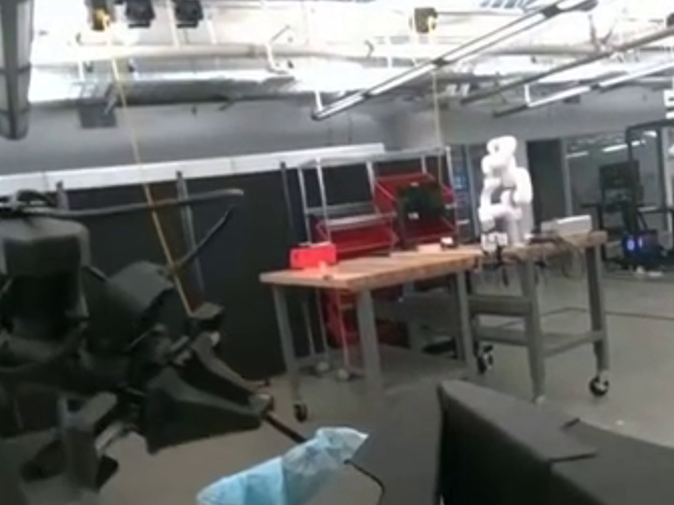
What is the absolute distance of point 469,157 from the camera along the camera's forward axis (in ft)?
18.864

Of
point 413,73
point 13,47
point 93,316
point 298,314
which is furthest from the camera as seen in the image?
point 413,73

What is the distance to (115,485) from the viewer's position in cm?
350.5

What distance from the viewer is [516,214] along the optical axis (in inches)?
140.62

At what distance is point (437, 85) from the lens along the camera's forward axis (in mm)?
5781

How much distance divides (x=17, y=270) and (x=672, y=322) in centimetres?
551.5

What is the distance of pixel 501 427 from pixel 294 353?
4.912 m

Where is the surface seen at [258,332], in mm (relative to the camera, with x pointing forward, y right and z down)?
(5096, -604, 632)

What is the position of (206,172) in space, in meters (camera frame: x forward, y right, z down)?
(5.316, -1.033, -0.633)

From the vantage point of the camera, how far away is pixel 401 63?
213.35 inches

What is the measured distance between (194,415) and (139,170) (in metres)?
5.081

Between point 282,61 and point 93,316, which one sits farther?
point 282,61

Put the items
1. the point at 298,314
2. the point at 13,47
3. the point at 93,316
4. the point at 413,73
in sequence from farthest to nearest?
the point at 413,73 > the point at 298,314 > the point at 13,47 > the point at 93,316

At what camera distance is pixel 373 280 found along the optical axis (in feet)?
10.398

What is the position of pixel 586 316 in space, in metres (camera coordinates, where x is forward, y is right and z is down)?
(4.783, 1.880, 0.485)

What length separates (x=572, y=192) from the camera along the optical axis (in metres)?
5.955

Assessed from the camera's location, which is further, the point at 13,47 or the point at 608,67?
the point at 608,67

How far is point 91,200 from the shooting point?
5082mm

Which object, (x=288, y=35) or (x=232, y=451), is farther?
(x=288, y=35)

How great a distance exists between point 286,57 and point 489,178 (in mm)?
2079

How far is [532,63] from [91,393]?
5.799 meters

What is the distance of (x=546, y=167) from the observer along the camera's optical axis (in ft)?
19.281

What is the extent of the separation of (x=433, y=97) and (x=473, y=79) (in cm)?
37.9
